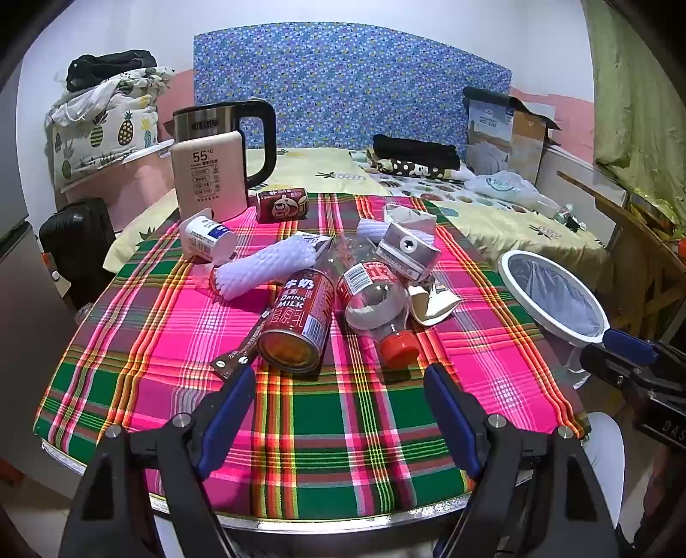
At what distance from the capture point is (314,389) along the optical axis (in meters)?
0.199

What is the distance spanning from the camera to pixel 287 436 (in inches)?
6.50

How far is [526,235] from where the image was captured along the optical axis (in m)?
0.696

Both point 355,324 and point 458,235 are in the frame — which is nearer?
point 355,324

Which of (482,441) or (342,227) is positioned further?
(342,227)

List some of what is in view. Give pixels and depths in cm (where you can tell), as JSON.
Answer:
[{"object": "crumpled pouch", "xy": [433, 301]}, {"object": "red milk can", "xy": [300, 318], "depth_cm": 19.3}, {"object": "white tub", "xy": [206, 236], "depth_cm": 29.3}, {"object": "small carton", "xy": [407, 253], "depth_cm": 22.8}, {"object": "red cap", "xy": [398, 349], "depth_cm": 19.0}, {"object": "small red can", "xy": [283, 204], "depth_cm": 40.9}]

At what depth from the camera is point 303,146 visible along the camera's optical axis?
1.307 metres

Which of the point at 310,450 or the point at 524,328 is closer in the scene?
the point at 310,450

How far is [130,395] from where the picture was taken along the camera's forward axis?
16.4 centimetres

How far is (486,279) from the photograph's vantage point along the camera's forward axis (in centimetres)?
33.6

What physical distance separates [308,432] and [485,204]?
105.8cm

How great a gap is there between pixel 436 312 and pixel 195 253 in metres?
0.307

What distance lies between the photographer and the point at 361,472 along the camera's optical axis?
147 mm

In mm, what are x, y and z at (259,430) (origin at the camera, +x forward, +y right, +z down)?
(166, -58, 97)

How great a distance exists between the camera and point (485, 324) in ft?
0.875

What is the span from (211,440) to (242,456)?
0.112m

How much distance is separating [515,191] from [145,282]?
1.322m

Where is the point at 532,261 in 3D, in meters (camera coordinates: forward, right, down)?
(0.413, 0.379, -0.068)
